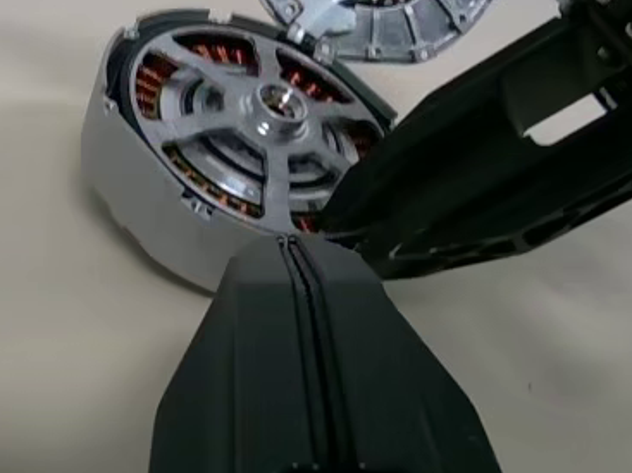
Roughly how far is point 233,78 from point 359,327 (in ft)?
0.42

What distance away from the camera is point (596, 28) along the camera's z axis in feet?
0.48

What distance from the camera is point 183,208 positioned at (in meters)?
0.16

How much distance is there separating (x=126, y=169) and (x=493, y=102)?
3.38 inches

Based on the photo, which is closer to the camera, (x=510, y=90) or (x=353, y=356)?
(x=353, y=356)

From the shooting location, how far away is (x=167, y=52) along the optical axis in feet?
0.58

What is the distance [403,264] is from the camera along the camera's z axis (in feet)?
0.52

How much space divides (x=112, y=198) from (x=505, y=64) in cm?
9.7

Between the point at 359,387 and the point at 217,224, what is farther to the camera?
the point at 217,224

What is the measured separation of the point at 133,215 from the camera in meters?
0.16

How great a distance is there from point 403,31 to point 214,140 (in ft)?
0.20

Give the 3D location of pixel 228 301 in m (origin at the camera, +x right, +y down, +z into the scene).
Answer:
(-0.010, 0.007, 0.076)

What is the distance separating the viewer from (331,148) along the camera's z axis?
0.18m

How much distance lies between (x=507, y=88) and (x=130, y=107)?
88 millimetres

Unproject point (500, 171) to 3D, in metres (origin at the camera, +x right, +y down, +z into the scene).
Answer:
(0.038, -0.014, 0.148)

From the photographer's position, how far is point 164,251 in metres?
0.16

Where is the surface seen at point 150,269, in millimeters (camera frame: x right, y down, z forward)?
(-44, 9, 176)

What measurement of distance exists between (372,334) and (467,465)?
15mm

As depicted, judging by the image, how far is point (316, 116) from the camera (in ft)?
0.62

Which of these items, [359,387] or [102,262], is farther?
[102,262]

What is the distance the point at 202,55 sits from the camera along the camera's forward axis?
18.5cm
